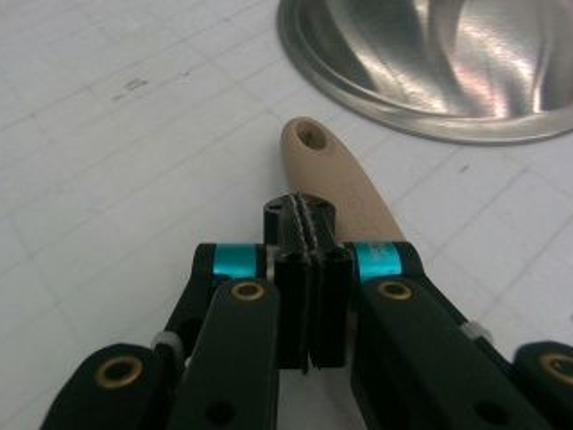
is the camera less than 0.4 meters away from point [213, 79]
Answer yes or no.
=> Yes.
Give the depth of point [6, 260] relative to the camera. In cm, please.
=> Maybe 11.0 centimeters.
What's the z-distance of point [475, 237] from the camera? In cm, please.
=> Point [475, 237] sits about 12.1 centimeters away.
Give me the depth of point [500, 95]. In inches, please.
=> It's roughly 5.8 inches from the lens.
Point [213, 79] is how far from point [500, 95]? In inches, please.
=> Approximately 4.3 inches.
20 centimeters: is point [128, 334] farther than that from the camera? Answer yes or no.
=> No.
